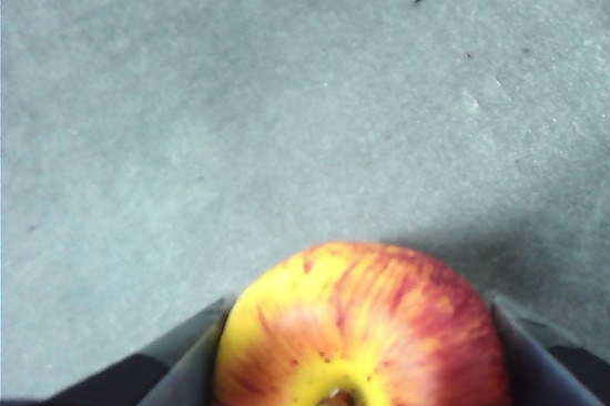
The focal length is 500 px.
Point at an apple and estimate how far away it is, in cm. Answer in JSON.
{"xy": [356, 341], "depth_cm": 9.4}
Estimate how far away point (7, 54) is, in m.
0.184
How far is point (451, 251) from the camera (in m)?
0.162
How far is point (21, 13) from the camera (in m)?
0.187
